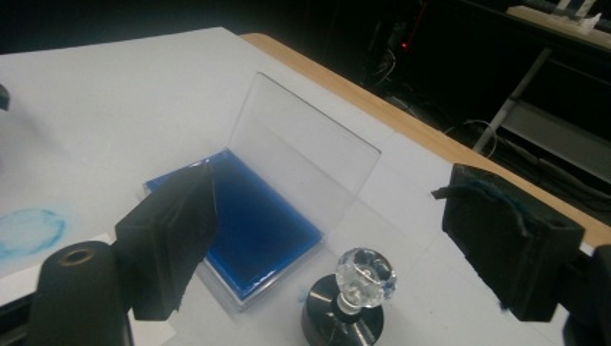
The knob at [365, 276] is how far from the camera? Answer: Somewhere near 6.7 in.
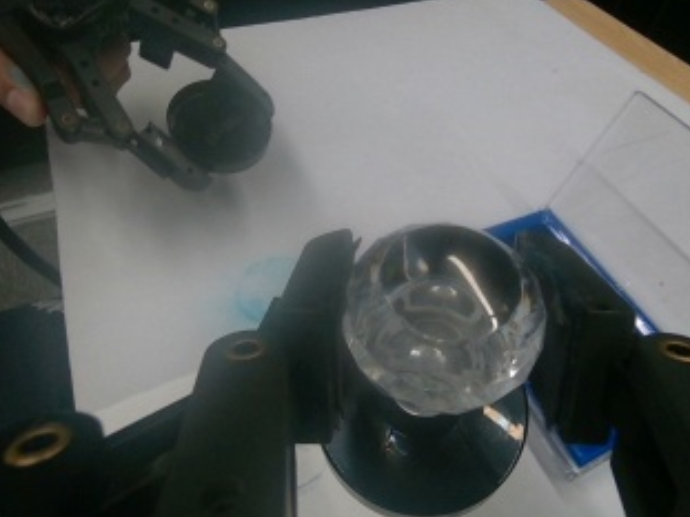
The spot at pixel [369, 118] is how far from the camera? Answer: Somewhere near 14.6 in.
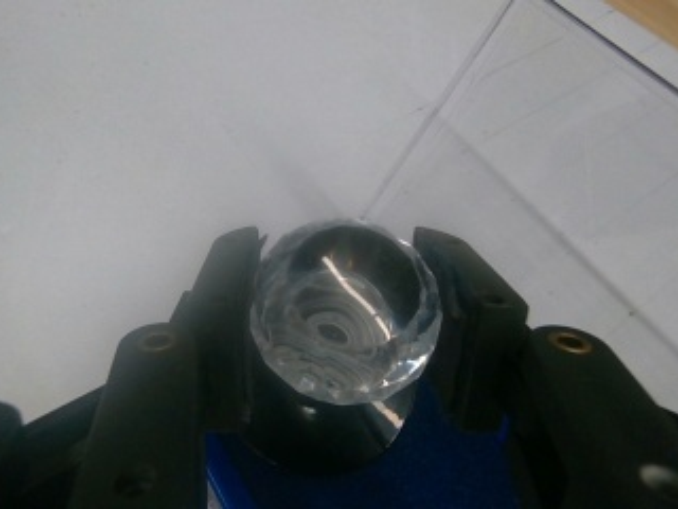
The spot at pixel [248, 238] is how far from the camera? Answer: Somewhere near 4.0 in.
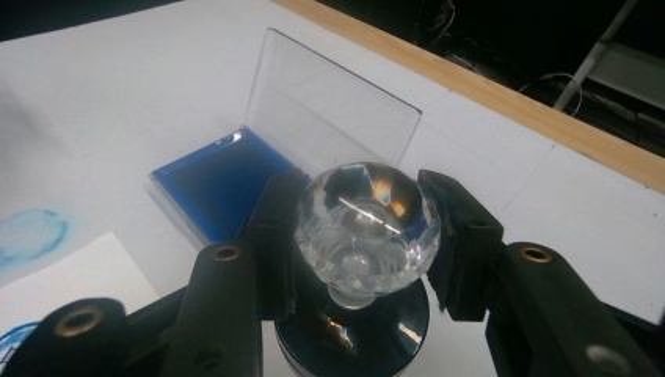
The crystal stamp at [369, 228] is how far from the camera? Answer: Somewhere near 3.2 in.
